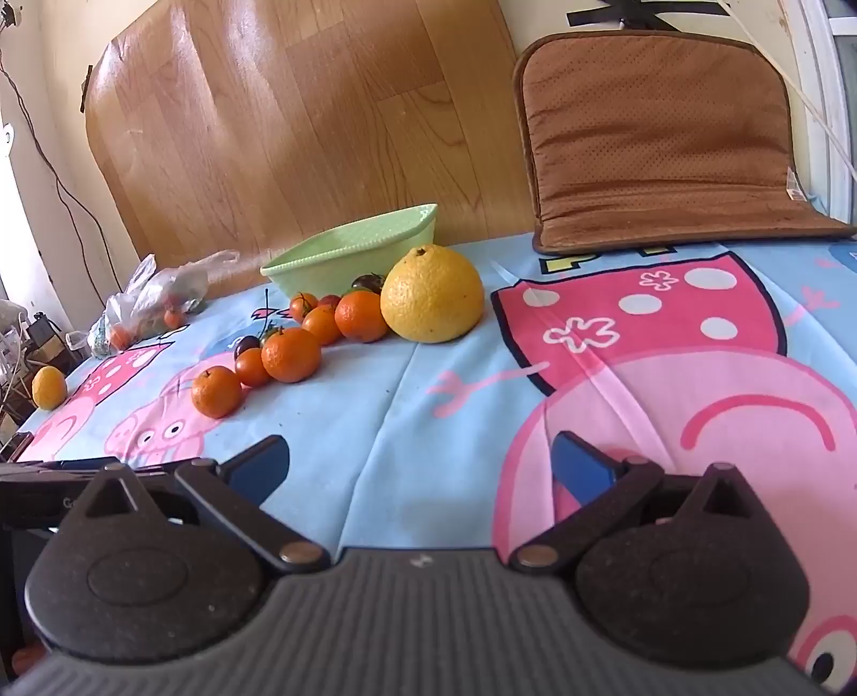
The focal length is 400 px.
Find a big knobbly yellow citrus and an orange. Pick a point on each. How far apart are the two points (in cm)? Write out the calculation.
Big knobbly yellow citrus: at (433, 295), depth: about 22.1 cm
Orange: at (290, 351), depth: about 24.4 cm
Offset in the image plane: about 9.4 cm
Depth offset = 24.4 - 22.1 = 2.3 cm
Total distance = sqrt(offset in the image plane^2 + depth offset^2) = sqrt(9.4^2 + 2.3^2) = 9.7 cm
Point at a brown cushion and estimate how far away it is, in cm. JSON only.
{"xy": [653, 136], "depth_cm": 34.0}
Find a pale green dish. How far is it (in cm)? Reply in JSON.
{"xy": [325, 262], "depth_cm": 33.4}
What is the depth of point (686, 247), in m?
0.262
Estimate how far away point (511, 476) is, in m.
0.142
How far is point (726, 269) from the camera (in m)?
0.214
